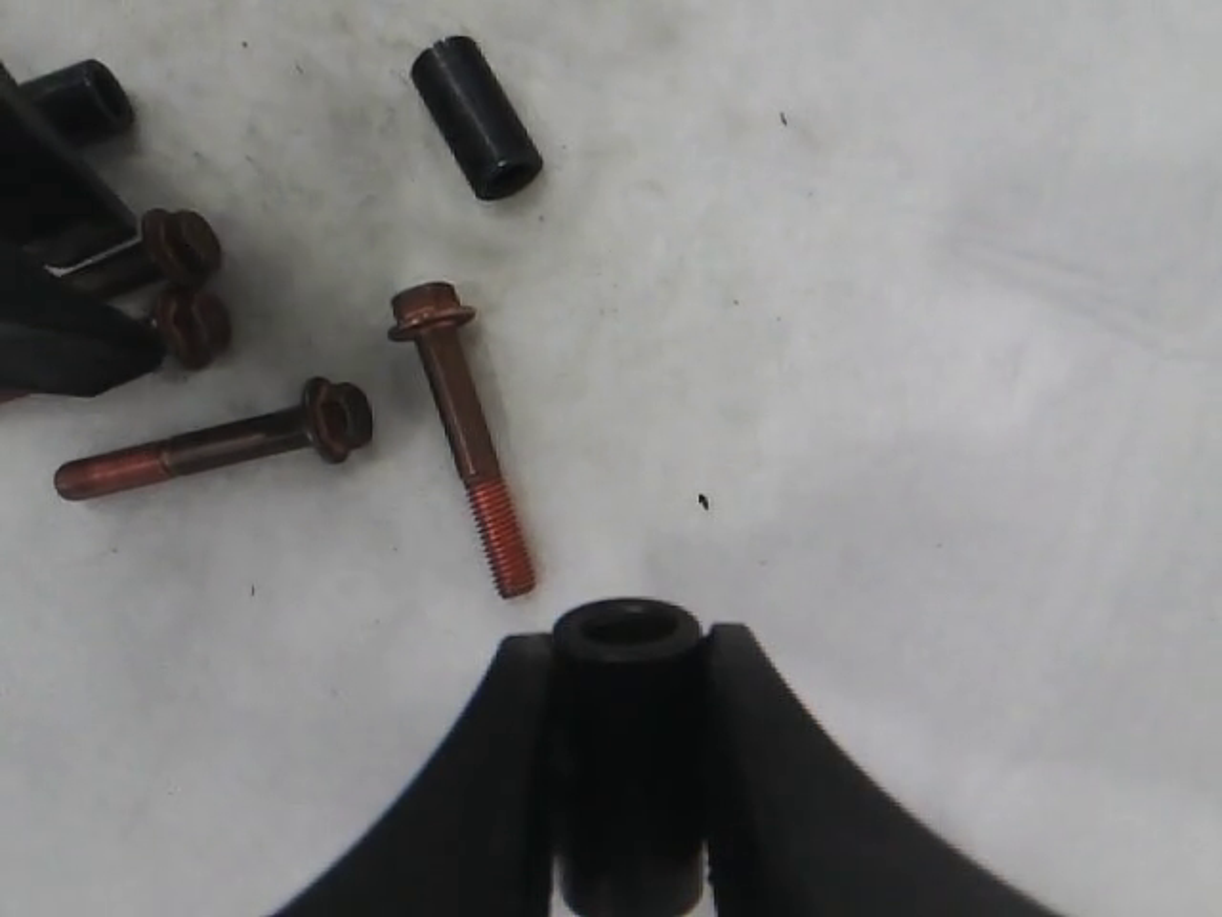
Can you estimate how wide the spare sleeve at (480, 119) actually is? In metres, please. Approximately 0.016 metres.
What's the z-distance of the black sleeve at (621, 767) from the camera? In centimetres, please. Approximately 10.1 centimetres.
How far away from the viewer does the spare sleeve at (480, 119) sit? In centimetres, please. Approximately 20.5 centimetres.
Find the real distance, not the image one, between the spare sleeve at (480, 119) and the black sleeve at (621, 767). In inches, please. Approximately 5.9 inches.
